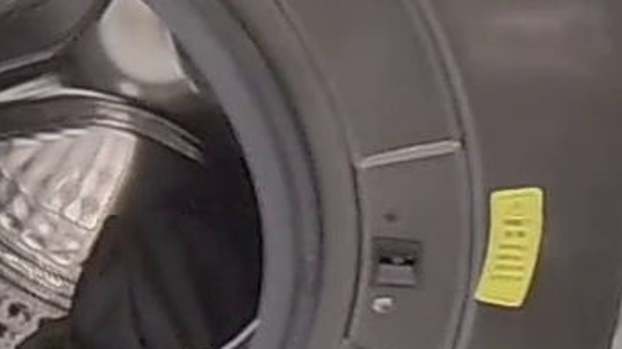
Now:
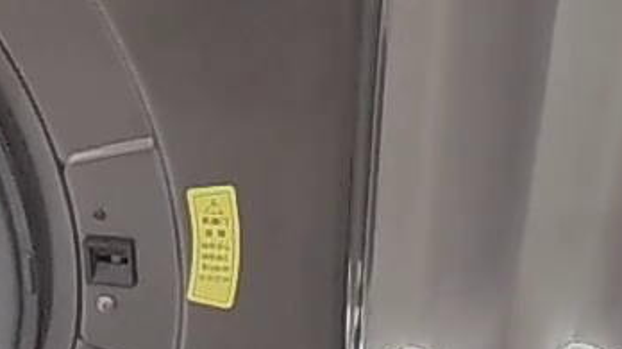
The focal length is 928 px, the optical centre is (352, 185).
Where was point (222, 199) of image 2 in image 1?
[527, 201]
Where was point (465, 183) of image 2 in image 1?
hidden
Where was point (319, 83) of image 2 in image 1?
out of view
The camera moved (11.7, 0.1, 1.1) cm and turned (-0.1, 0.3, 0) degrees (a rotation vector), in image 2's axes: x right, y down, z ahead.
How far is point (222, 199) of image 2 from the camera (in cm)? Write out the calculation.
Same point in image 1: (527, 201)
Lens distortion: small
Corrected for the turn = (527, 201) rotated by (0.1, -0.3, 0) degrees = (522, 199)
Disparity in x = 522 - 222 = 300 px
Pixels from centre = 522 - 352 = 170 px
Depth = (focal length * move right - pixels from centre * move ahead) / disparity = (928 * 11.7 - 170 * 1.1) / 300 = (10857.6 - 187) / 300 = 10670.6 / 300 = 35.6 cm
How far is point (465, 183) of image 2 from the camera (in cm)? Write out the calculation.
Same point in image 1: hidden, so can't triangulate
Depth: about 97.9 cm
